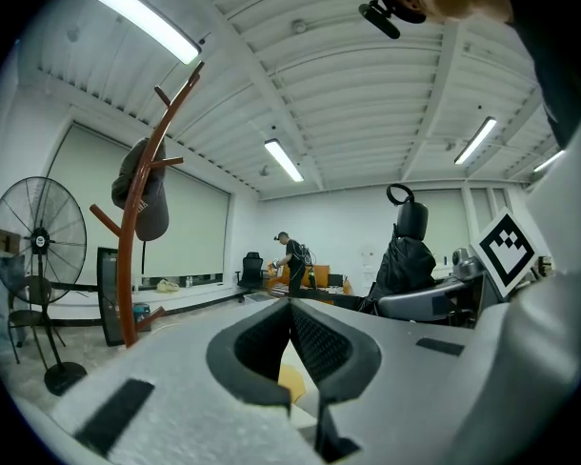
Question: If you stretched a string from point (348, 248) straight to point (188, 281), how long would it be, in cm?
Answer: About 344.9 centimeters

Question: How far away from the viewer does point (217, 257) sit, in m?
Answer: About 3.094 meters

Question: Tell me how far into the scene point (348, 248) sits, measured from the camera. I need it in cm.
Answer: About 319.5 centimeters

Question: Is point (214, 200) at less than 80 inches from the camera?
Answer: No

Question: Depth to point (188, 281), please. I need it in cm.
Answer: About 232.2 centimeters

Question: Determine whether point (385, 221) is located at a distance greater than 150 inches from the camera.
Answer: No

